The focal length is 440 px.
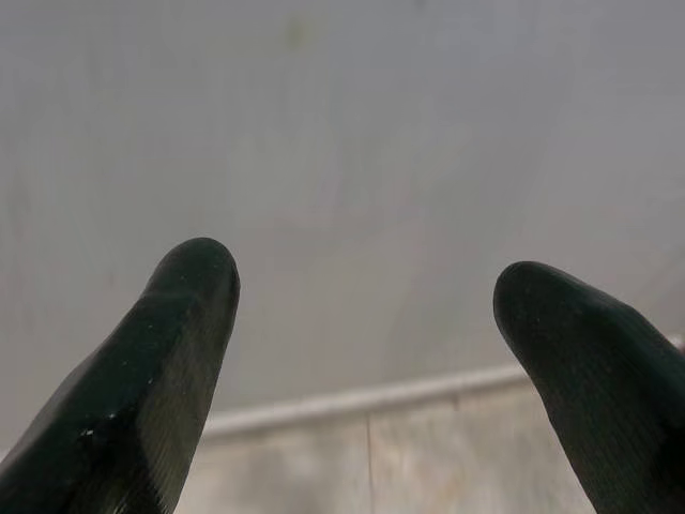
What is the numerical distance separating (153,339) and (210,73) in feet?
0.785

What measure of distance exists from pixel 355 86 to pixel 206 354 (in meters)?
0.250

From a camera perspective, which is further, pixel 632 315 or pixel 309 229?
pixel 309 229

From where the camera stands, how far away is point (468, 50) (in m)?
0.284

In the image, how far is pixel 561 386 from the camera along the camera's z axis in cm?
7.9

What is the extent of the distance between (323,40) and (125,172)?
16.3 centimetres

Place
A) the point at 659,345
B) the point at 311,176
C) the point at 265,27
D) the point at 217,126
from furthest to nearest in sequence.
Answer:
the point at 311,176 → the point at 217,126 → the point at 265,27 → the point at 659,345

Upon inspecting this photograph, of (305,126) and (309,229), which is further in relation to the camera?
(309,229)

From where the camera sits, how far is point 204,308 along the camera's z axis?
76mm

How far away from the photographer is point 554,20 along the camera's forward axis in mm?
281

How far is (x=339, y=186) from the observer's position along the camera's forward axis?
352mm

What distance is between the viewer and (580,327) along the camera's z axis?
0.240ft

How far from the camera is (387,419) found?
74.5 cm

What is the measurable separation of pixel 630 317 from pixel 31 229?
379 mm

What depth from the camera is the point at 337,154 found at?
32.7cm

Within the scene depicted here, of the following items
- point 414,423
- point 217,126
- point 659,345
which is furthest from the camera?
point 414,423

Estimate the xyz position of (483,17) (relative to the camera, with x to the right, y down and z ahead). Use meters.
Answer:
(0.085, -0.150, 0.269)

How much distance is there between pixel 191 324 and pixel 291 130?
0.255 metres

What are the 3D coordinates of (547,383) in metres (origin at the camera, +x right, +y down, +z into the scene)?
(0.039, 0.025, 0.085)

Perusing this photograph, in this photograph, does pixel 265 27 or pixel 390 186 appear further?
pixel 390 186

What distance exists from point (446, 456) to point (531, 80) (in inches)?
24.22

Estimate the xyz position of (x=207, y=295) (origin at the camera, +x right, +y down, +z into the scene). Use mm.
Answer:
(-26, 7, 79)

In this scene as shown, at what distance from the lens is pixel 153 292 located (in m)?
0.075
